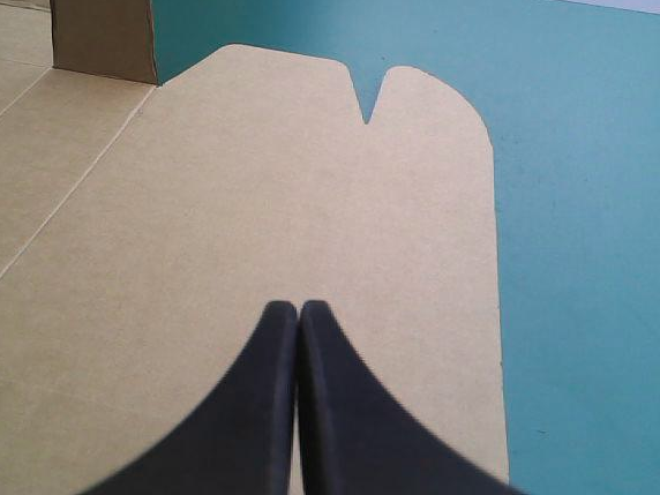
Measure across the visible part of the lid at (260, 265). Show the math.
True size: about 29.5 cm
Edge pixels: (8, 274), (496, 258)
Apparent size = sqrt((496 - 8)^2 + (274 - 258)^2) = 488 px
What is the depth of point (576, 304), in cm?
34.2
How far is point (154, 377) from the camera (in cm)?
28.7
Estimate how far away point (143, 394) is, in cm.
28.0
